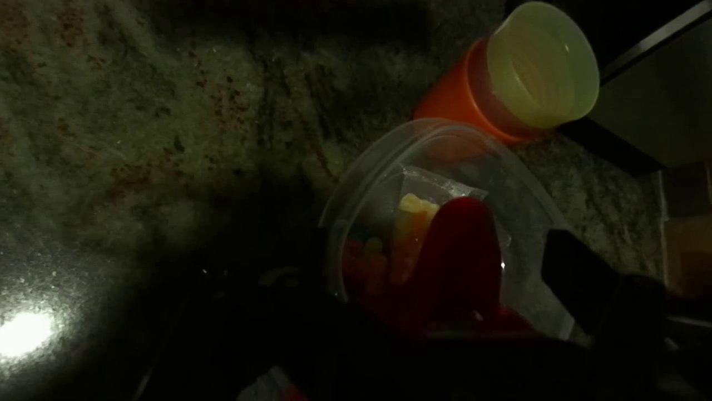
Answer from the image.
1. Give the depth of the spot at (x=523, y=69) relative to the camera. In centimetres, please. Tell me briefly.
Around 25.0cm.
2. Checking: how far is the spot at (x=300, y=247) from the orange cup near (x=450, y=100) in centimetres? Tell me briefly.
approx 14.2cm
3. Give me the range from the camera to the orange cup near (x=450, y=100). In centimetres, please. Tell me briefly.
Approximately 27.6cm.
4. Is the spot at (x=555, y=21) more in the foreground than the spot at (x=687, y=128)? (yes/no)
Yes
5. Check which of the spot at (x=300, y=247) and the spot at (x=688, y=345) is farther from the camera. Tell me briefly.
The spot at (x=300, y=247), I'd say.
6. Which of these is closer to the viewer: the spot at (x=22, y=93) or the spot at (x=333, y=127)? Tell me briefly.
the spot at (x=22, y=93)
7. Between the spot at (x=523, y=69) and the spot at (x=688, y=345), what's the distance in centimetres? Tell me briefly.
Around 18.3cm, point to point.
